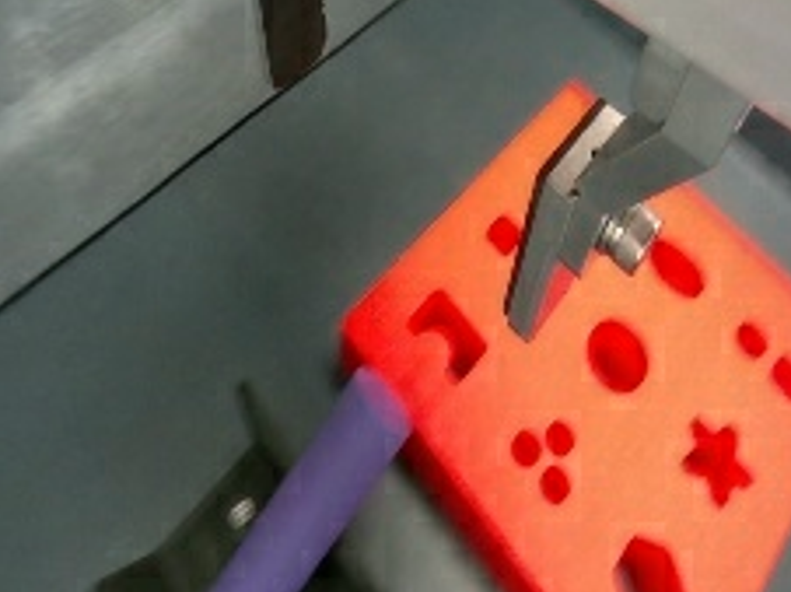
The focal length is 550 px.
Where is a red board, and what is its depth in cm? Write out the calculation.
Pixel: (635, 478)
Opposite edges: (483, 555), (768, 261)
Size in pixels = sqrt((768 - 483)^2 + (555 - 261)^2) = 409 px
Real size: about 23.8 cm
Depth = focal length * real size / size in pixels = 550 * 23.8 / 409 = 32.0 cm
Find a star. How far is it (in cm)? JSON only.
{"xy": [712, 453], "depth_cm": 31.3}
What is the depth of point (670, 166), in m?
0.094
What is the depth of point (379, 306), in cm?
32.8
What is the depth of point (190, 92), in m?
0.413
